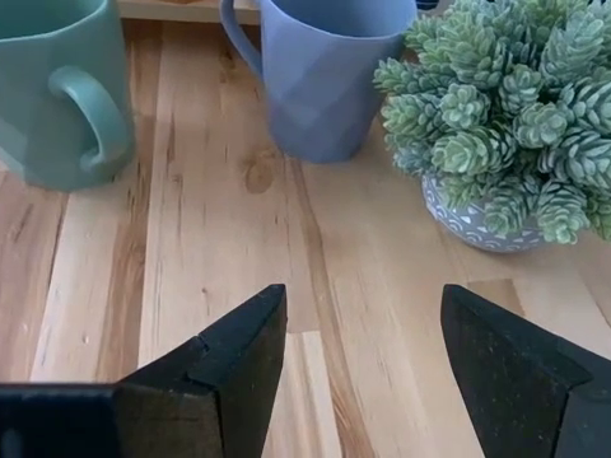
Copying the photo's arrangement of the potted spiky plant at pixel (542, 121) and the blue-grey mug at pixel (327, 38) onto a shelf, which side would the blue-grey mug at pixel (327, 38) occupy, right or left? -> left
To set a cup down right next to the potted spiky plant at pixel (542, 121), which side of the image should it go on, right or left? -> right
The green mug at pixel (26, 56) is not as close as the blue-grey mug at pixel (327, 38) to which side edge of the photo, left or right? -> right
